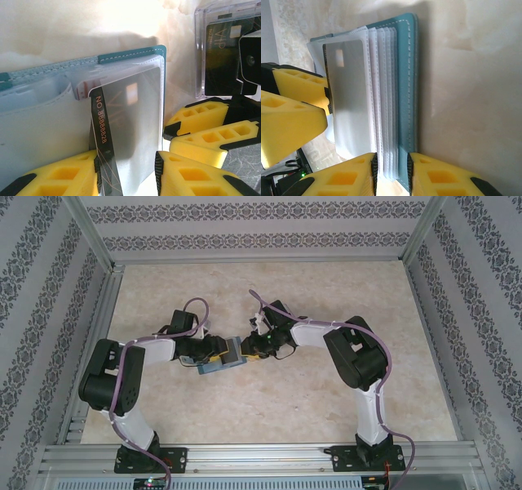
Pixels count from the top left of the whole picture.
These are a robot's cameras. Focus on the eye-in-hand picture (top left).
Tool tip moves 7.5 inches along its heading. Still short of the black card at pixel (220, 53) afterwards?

No.

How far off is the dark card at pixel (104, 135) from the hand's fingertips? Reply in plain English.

That's about 1 inch.

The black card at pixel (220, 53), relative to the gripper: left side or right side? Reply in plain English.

It's right for the black card at pixel (220, 53).

